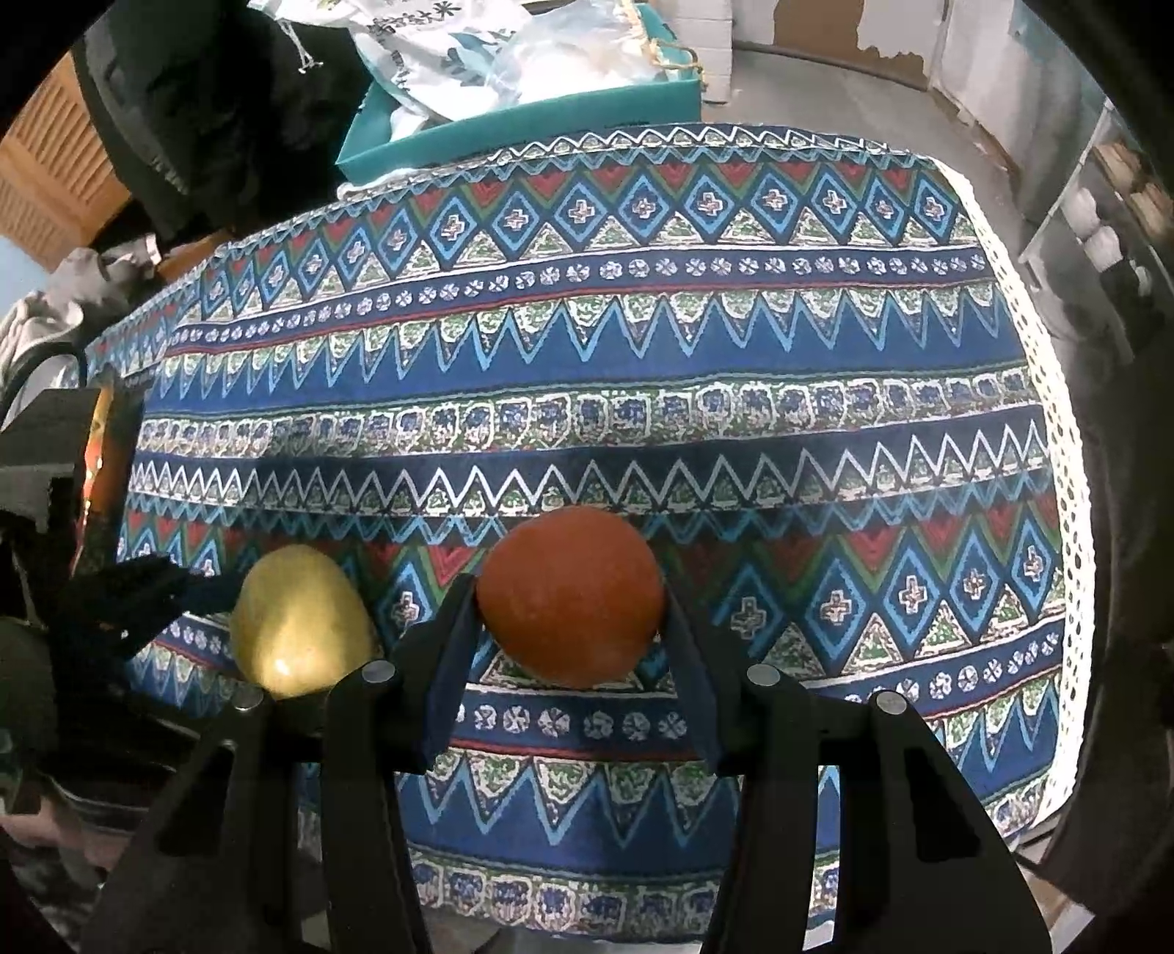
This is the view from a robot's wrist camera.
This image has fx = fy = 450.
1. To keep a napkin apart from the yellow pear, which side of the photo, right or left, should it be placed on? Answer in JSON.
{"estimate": "right"}
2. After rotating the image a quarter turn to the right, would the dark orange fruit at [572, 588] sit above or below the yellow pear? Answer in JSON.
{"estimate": "below"}
